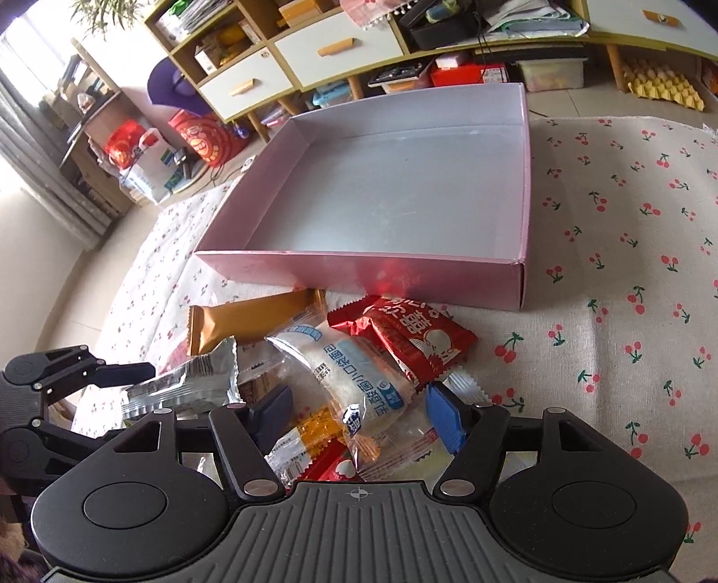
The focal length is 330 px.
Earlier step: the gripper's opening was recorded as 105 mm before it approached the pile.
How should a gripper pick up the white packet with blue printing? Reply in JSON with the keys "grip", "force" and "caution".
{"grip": "pinch it across the sides", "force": "gentle", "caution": "avoid crushing the contents or dragging neighbouring packets along"}
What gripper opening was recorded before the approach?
The recorded gripper opening was 105 mm.
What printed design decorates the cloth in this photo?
The pale cloth is printed with small red cherries and green stems.
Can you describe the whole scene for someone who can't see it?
A black gripper reaches toward a pile of small wrapped packets in gold, silver, red and white, lying in front of an open, empty pink box on a patterned cloth. Behind them is a room with a tiled floor, a cabinet with white drawers, and assorted household items. A grey curtain hangs at the left.
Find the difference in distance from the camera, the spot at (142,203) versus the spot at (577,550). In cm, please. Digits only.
172.4
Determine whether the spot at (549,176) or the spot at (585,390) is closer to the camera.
spot at (585,390)
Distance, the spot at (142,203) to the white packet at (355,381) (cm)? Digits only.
225.2
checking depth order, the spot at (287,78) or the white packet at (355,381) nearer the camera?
white packet at (355,381)
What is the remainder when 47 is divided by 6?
The remainder is 5.
